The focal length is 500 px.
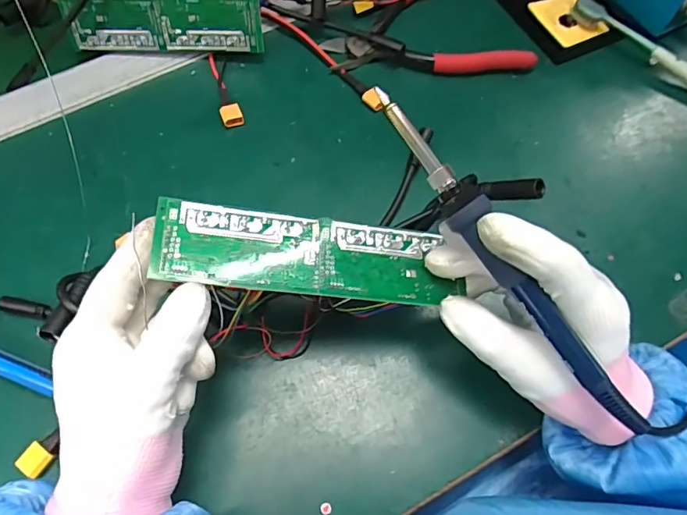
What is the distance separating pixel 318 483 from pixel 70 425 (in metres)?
0.149

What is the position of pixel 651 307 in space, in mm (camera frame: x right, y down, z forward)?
(212, 35, 357)

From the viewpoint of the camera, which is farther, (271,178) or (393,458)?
(271,178)

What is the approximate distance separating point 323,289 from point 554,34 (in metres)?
0.339

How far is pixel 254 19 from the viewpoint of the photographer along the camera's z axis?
415 mm

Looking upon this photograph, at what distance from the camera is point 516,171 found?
401 millimetres

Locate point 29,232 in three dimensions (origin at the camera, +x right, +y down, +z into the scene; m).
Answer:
(-0.244, -0.020, 0.372)

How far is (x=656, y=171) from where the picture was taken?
15.95 inches

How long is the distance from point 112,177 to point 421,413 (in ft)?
0.969

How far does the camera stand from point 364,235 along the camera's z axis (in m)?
0.283

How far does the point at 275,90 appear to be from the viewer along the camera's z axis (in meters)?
0.429

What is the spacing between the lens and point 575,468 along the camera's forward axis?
0.288 metres

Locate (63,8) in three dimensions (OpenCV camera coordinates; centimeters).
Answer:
(-24.2, -21.6, 41.6)

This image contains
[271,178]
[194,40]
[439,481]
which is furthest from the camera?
[194,40]

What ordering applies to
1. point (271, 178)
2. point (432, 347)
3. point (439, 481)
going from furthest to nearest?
point (271, 178)
point (432, 347)
point (439, 481)

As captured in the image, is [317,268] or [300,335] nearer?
[317,268]

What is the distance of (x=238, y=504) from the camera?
29.5cm

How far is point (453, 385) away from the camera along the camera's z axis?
1.075 feet

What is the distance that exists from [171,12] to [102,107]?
100mm

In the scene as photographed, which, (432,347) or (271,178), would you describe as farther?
(271,178)

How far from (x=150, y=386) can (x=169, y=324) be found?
0.030 meters

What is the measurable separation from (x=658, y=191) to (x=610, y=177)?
41 mm

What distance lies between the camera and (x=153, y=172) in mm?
392
